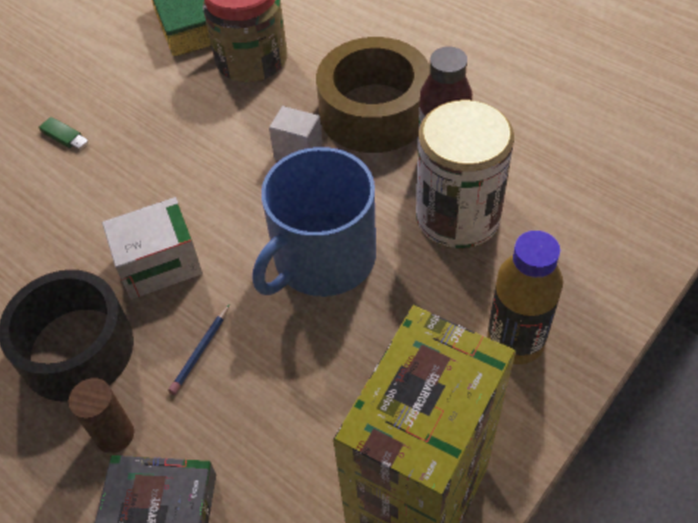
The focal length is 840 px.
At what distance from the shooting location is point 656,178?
761 mm

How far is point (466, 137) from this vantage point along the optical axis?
652 mm

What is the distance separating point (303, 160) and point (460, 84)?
5.61 inches

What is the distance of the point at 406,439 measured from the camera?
1.449 ft

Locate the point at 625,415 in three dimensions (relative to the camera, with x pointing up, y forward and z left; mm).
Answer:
(-292, 1626, -526)

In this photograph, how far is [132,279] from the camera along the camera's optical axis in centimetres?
69.1

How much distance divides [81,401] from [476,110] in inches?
14.56

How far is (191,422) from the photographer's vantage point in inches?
25.42

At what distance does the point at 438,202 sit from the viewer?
0.680 meters

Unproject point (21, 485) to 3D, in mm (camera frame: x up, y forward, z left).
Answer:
(-166, 623, 243)

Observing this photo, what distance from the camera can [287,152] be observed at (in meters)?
0.776

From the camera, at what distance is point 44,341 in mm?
692

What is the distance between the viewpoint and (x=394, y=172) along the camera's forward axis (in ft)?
2.555

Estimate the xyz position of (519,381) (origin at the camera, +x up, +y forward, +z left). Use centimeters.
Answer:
(-9.2, 65.4, -13.1)
